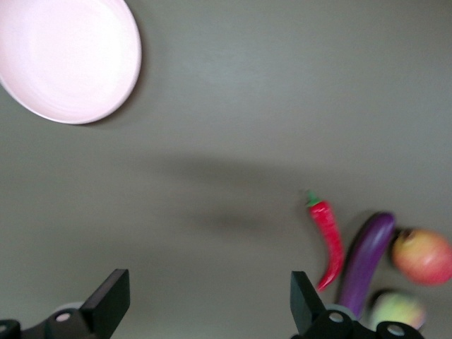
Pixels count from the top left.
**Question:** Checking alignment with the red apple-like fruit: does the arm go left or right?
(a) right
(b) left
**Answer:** a

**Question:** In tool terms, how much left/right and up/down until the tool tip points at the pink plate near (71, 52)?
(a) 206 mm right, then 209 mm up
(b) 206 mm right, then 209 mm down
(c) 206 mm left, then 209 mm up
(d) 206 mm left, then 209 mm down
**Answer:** c

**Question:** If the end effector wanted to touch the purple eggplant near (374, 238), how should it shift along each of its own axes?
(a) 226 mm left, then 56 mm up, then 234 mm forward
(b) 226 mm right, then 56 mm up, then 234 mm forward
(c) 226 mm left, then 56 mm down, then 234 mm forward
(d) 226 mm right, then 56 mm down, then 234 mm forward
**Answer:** d

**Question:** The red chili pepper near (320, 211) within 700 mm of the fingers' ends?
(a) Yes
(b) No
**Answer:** a

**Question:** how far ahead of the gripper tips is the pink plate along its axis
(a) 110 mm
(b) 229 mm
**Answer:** b

